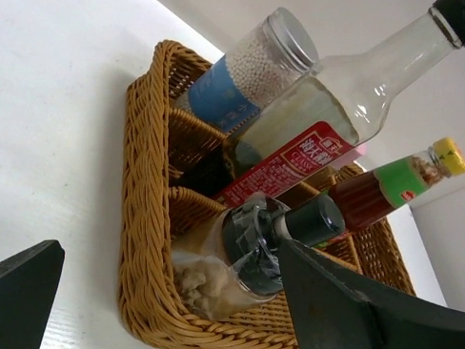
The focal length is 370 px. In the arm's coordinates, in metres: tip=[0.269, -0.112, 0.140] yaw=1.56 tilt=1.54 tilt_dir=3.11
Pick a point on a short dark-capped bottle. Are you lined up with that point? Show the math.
Short dark-capped bottle: at (237, 257)
Going straight down, the gripper lands at: (43, 331)
Offset right in the image ≈ 0.068 m
Offset up in the image ≈ 0.030 m
Image right, in the arm's axes = (cos(yaw), sin(yaw)) = (cos(1.56), sin(1.56)) = (0.011, 1.000)
Image up, in the arm's axes = (-sin(yaw), cos(yaw)) = (-1.000, 0.011)
Move = offset right × image right + offset up × image up = 0.068 × (0.011, 1.000) + 0.030 × (-1.000, 0.011) = (-0.029, 0.068) m
Goal = tip + move = (0.269, -0.112) + (-0.029, 0.068) = (0.240, -0.044) m
Distance to move = √((-0.029)² + 0.068²) = 0.074 m
Lined up (within 0.02 m)? 0.074 ≥ 0.02, so no
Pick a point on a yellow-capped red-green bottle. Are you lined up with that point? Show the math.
Yellow-capped red-green bottle: at (386, 184)
Going straight down, the gripper lands at: (43, 331)
Offset right in the image ≈ 0.224 m
Offset up in the image ≈ 0.139 m
Image right, in the arm's axes = (cos(yaw), sin(yaw)) = (cos(1.56), sin(1.56)) = (0.011, 1.000)
Image up, in the arm's axes = (-sin(yaw), cos(yaw)) = (-1.000, 0.011)
Move = offset right × image right + offset up × image up = 0.224 × (0.011, 1.000) + 0.139 × (-1.000, 0.011) = (-0.137, 0.226) m
Goal = tip + move = (0.269, -0.112) + (-0.137, 0.226) = (0.132, 0.114) m
Distance to move = √((-0.137)² + 0.226²) = 0.264 m
Lined up (within 0.02 m)? 0.264 ≥ 0.02, so no
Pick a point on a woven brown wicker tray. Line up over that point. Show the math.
Woven brown wicker tray: at (142, 201)
Going straight down, the gripper lands at: (43, 331)
Offset right in the image ≈ 0.037 m
Offset up in the image ≈ 0.093 m
Image right, in the arm's axes = (cos(yaw), sin(yaw)) = (cos(1.56), sin(1.56)) = (0.011, 1.000)
Image up, in the arm's axes = (-sin(yaw), cos(yaw)) = (-1.000, 0.011)
Move = offset right × image right + offset up × image up = 0.037 × (0.011, 1.000) + 0.093 × (-1.000, 0.011) = (-0.093, 0.038) m
Goal = tip + move = (0.269, -0.112) + (-0.093, 0.038) = (0.176, -0.074) m
Distance to move = √((-0.093)² + 0.038²) = 0.100 m
Lined up already (within 0.02 m)? 0.100 ≥ 0.02, so no
